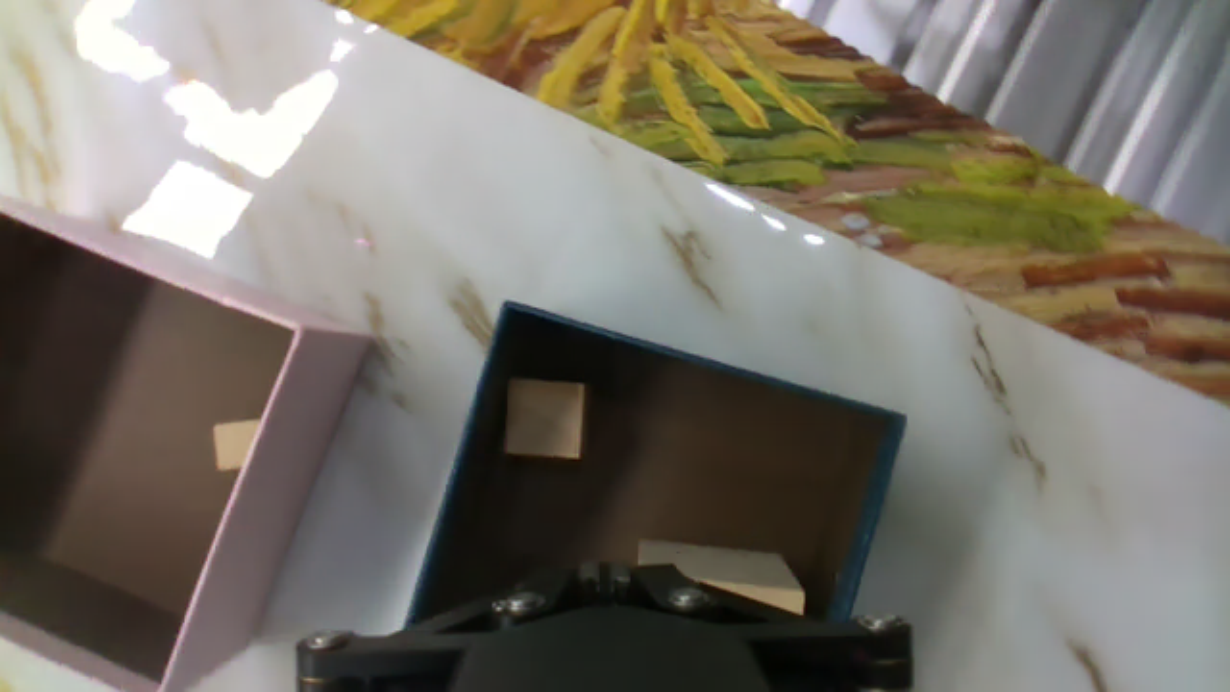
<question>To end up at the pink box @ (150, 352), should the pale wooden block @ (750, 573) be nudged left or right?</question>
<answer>left</answer>
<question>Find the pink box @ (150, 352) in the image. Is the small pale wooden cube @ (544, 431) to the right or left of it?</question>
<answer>right</answer>
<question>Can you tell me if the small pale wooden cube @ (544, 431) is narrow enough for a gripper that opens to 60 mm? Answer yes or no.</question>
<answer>yes</answer>
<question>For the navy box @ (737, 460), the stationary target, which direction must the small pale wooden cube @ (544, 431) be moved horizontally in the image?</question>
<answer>right</answer>
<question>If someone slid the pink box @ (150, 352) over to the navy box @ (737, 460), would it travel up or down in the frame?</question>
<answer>down</answer>
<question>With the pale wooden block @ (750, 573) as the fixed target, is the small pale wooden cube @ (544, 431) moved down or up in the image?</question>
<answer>down</answer>
